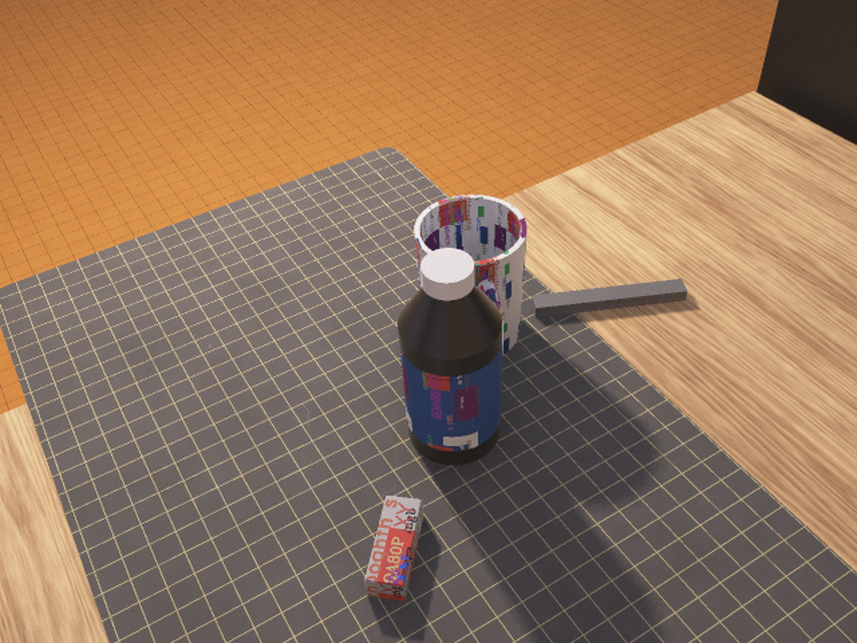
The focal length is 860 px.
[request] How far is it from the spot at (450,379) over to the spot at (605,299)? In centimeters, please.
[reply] 19.8 centimeters
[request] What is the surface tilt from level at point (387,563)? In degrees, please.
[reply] 0 deg
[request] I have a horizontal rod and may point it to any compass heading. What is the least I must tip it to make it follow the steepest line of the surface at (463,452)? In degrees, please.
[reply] 89 deg
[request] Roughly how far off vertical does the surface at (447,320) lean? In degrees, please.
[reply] 32 deg
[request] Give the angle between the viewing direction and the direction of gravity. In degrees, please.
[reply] 46 deg
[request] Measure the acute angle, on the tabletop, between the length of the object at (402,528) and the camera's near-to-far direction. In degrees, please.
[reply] 13 deg
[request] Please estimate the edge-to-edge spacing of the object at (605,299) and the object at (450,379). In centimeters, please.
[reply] 9.1 centimeters
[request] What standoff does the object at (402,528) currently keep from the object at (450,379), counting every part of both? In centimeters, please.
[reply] 4.0 centimeters
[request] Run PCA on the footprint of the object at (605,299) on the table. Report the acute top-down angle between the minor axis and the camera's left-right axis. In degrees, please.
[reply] 86 deg
